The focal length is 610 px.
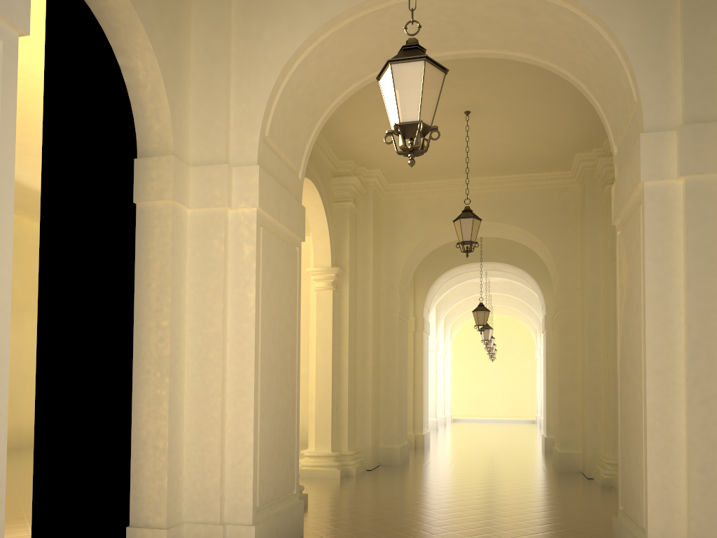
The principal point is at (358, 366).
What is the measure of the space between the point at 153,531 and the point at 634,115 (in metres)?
5.90

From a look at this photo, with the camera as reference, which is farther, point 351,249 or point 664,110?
point 351,249

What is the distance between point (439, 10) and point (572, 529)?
20.4 ft

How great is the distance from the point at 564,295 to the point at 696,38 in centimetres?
862

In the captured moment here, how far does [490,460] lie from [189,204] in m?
11.3

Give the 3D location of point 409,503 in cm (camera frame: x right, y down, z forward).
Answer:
(79, 212, 955)

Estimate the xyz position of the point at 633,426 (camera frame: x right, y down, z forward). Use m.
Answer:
(2.60, 0.57, 5.79)

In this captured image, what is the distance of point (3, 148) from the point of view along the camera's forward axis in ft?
9.98

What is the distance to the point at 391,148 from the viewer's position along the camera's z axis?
1230cm

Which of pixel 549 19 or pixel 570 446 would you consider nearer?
pixel 549 19

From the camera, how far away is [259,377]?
6238mm

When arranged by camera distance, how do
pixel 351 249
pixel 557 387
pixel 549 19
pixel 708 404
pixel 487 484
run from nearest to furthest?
pixel 708 404 < pixel 549 19 < pixel 487 484 < pixel 351 249 < pixel 557 387

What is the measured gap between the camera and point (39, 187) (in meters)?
15.1

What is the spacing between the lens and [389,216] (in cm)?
1456

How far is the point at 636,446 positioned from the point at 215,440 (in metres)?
3.99

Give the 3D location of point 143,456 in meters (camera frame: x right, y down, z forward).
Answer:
(-2.07, 0.86, 5.90)

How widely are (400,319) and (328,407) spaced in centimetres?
350

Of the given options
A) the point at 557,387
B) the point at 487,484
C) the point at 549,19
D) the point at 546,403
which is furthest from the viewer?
the point at 546,403

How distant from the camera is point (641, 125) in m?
5.43

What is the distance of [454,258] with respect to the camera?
18.7 meters

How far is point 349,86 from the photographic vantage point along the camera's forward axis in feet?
24.0

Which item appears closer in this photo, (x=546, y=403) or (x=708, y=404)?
(x=708, y=404)

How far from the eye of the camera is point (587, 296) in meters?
12.5
